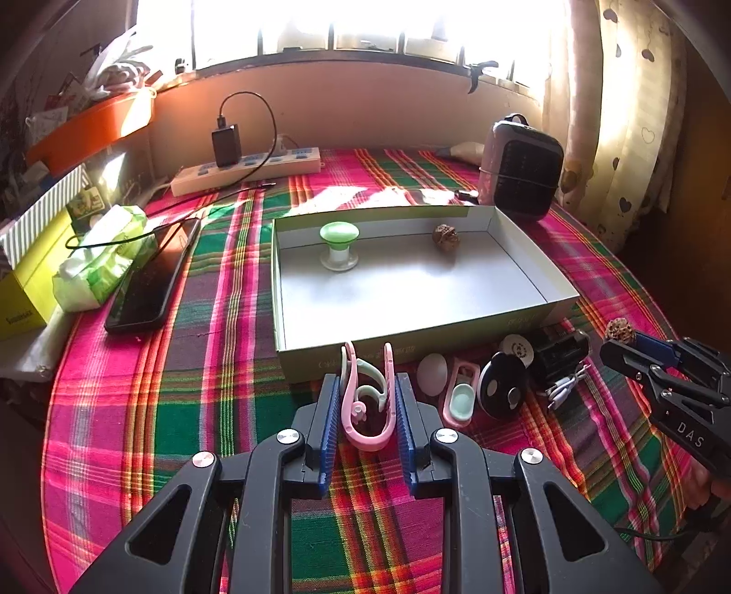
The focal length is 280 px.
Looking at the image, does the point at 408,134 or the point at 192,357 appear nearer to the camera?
the point at 192,357

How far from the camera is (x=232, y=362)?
0.579ft

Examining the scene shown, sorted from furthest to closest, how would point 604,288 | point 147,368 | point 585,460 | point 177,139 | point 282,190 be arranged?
point 177,139, point 282,190, point 604,288, point 147,368, point 585,460

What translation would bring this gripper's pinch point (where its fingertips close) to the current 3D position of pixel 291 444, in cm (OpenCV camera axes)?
(-2.1, 0.4, -5.7)

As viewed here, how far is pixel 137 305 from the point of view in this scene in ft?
0.635

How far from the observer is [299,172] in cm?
39.1

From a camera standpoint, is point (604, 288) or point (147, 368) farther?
point (604, 288)

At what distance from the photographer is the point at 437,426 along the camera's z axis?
84 millimetres

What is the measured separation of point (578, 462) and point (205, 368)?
0.270m

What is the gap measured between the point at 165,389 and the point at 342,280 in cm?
16.5

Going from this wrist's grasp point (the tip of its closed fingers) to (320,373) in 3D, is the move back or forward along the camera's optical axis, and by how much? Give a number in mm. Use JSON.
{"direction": "forward", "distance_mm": 35}

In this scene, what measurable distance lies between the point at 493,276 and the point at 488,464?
21.9 centimetres

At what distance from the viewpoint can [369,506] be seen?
0.405 ft

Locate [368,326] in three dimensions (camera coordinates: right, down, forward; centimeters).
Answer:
(0.2, 1.1, 20.3)

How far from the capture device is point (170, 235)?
26.5 centimetres

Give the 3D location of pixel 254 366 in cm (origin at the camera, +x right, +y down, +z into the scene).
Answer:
(-7.4, 3.7, 17.5)

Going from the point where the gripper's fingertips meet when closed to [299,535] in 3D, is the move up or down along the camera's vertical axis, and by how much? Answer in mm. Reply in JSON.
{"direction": "down", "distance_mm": 82}

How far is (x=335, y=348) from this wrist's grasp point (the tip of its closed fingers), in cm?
2.9

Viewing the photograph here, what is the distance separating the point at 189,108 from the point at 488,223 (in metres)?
0.577

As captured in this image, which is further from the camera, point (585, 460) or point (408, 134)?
point (408, 134)

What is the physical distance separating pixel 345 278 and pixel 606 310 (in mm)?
295

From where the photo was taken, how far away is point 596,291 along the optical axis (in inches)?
10.03

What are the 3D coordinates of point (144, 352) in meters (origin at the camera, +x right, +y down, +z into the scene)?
(-0.176, 0.033, 0.172)

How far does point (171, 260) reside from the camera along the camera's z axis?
23.5cm

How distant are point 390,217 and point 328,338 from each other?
0.458 ft

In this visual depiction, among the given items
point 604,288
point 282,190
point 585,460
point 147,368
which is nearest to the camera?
point 585,460

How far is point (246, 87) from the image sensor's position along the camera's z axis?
0.377 metres
